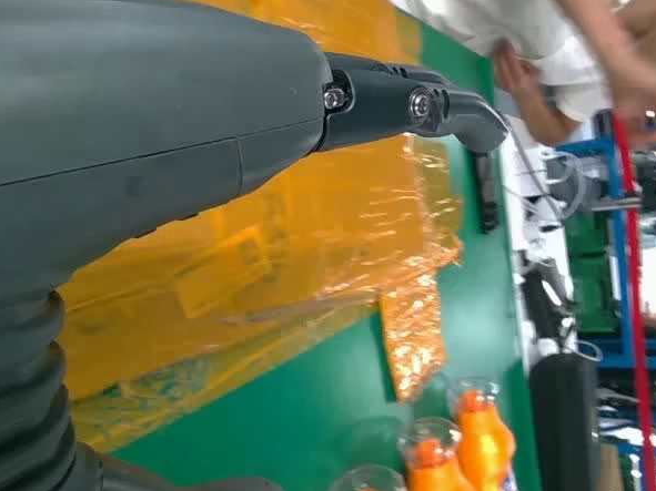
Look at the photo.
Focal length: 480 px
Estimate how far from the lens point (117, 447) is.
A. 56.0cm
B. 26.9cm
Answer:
B. 26.9cm
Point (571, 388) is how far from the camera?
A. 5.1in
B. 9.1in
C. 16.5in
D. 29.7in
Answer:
D. 29.7in
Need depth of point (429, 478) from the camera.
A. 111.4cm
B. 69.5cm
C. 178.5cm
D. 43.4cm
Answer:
D. 43.4cm
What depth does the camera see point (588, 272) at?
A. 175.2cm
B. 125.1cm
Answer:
A. 175.2cm
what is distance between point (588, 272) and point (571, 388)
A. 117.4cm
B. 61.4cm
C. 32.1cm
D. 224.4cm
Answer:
A. 117.4cm
